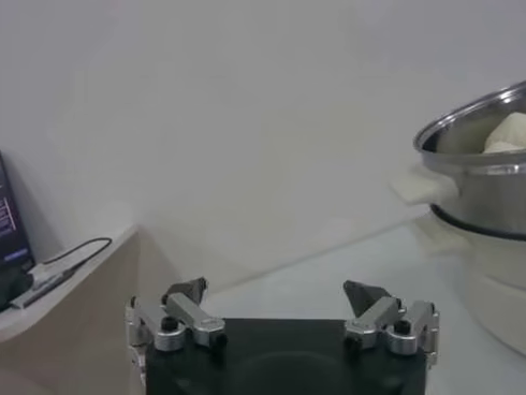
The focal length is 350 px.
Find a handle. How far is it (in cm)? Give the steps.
Position in the image: (424, 187)
Edge pixels: (401, 198), (445, 176)
Apparent size = sqrt((445 - 401)**2 + (198 - 176)**2) = 49 px
Actual size ~ 4.4 cm
Depth = focal length * actual size / apparent size = 350 * 4.4 / 49 = 31.4 cm
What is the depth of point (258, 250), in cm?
72.5
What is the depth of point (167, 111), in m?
0.664
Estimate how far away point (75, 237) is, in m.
0.741
